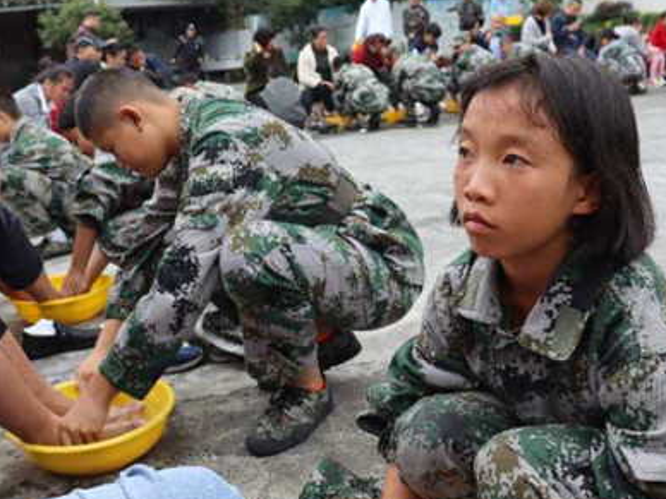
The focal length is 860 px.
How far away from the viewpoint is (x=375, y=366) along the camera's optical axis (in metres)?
2.68

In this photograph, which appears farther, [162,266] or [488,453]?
[162,266]

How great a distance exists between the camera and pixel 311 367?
2.28 metres

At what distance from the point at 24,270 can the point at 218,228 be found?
132 cm

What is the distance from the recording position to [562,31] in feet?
34.0

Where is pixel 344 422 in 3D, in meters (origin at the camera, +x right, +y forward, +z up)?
(0.03, 2.31, -0.46)

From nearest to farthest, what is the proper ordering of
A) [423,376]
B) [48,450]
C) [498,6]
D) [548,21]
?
1. [423,376]
2. [48,450]
3. [548,21]
4. [498,6]

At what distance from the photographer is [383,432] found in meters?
1.64

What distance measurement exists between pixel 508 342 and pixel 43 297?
232cm

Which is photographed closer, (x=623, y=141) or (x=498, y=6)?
(x=623, y=141)

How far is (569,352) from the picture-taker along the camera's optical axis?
4.34ft

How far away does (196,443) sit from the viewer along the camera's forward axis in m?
2.27

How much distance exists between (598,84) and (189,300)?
3.62ft

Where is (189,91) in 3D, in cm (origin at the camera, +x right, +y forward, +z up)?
(-45, 268, 50)

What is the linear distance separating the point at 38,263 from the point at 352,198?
138 centimetres

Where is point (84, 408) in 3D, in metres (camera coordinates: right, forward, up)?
(-0.60, 2.06, -0.39)

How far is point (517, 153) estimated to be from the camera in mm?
1302

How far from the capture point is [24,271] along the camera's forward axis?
312 centimetres

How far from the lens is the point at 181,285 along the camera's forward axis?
6.68ft

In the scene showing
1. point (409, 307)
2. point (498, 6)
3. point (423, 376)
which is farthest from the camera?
point (498, 6)

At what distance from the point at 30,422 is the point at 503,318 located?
116cm

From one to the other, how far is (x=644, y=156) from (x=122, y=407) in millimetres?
4837
